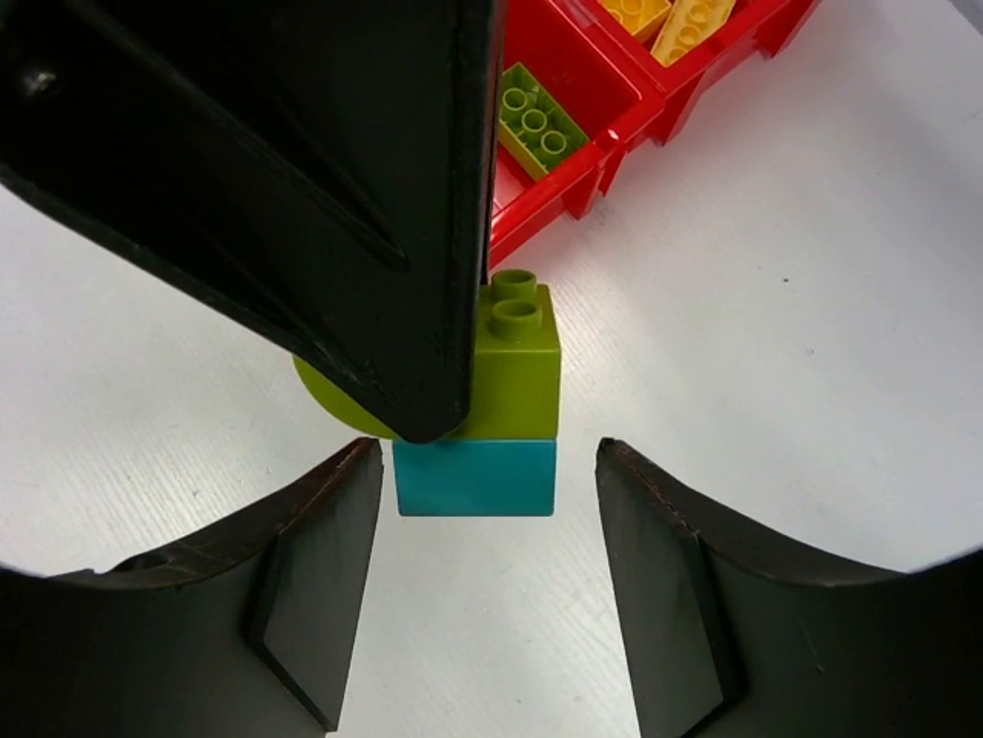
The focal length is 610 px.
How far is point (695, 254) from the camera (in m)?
0.334
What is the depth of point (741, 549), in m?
0.078
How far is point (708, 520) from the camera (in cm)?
9.0
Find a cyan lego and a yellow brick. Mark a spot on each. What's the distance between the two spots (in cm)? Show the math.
Cyan lego: pixel (483, 477), depth ~ 11.9 cm
Yellow brick: pixel (681, 29), depth ~ 33.9 cm
Difference across the image ~ 23.9 cm
Depth difference = 33.9 - 11.9 = 22.0 cm
Distance = sqrt(difference across the image**2 + depth difference**2) = sqrt(23.9**2 + 22.0**2) = 32.5 cm
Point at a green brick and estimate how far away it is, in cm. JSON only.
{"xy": [538, 131], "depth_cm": 31.8}
